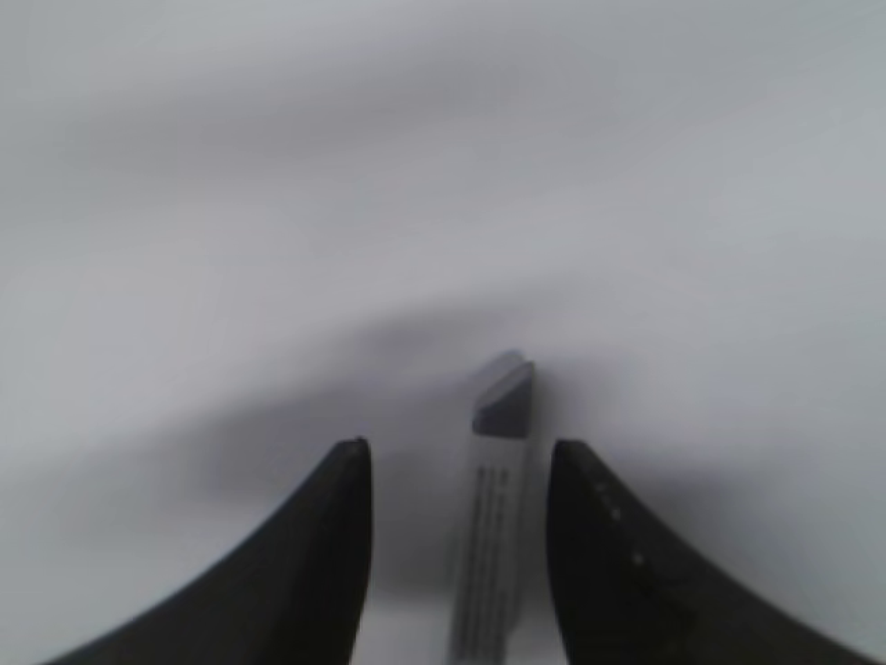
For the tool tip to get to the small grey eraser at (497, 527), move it 0.7 centimeters right, 0.7 centimeters down and 0.2 centimeters back.
